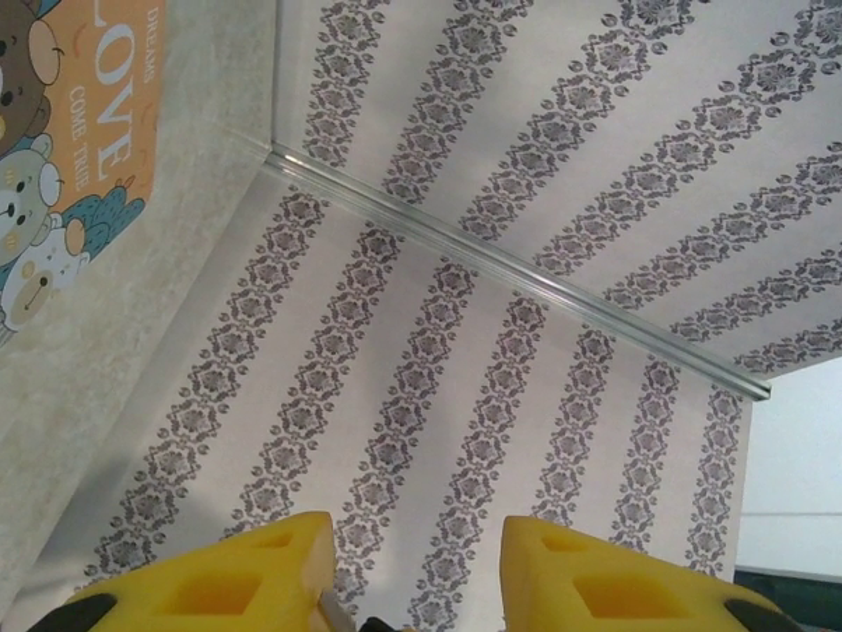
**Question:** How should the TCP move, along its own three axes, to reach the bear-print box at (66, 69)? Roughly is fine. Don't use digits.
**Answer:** left: twelve centimetres, then up: seven centimetres, then forward: fourteen centimetres

